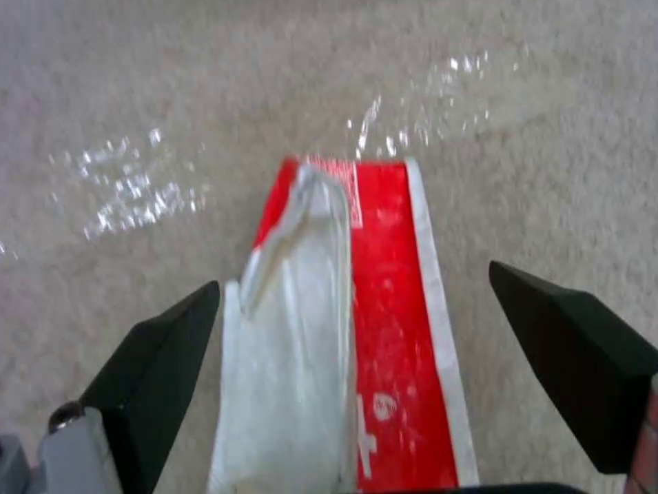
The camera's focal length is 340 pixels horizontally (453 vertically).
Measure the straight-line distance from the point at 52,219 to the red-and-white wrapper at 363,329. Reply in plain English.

The real-world distance between the point at 52,219 and the red-and-white wrapper at 363,329 is approximately 0.146 meters.

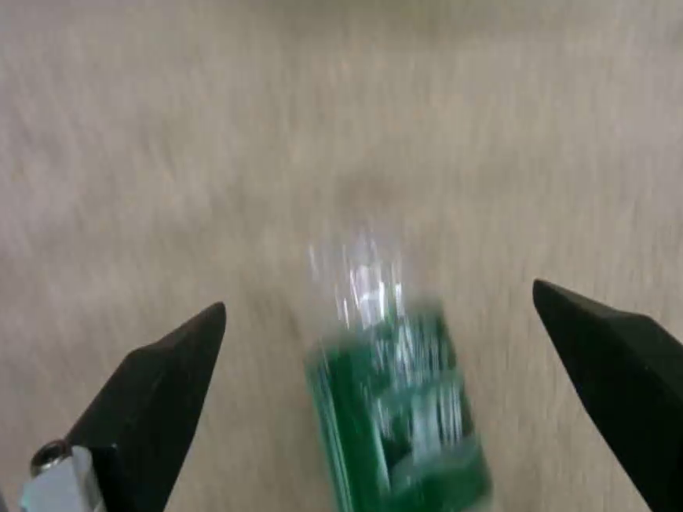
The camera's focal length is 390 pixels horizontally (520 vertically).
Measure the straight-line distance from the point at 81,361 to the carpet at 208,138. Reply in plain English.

The real-world distance between the point at 81,361 and the carpet at 208,138 is approximately 0.111 meters.

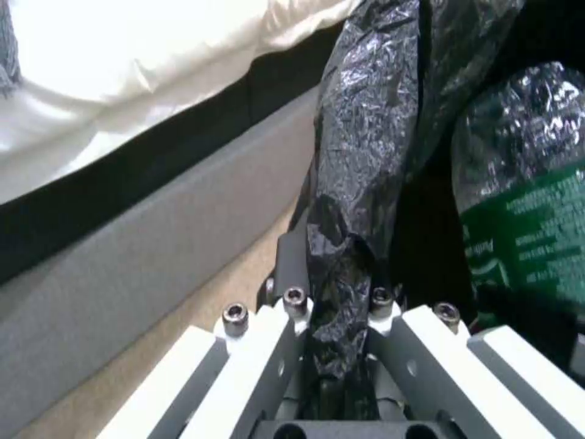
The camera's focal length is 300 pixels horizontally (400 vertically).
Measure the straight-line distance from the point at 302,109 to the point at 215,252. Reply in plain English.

The real-world distance between the point at 302,109 and the point at 215,252 is approximately 0.358 meters.

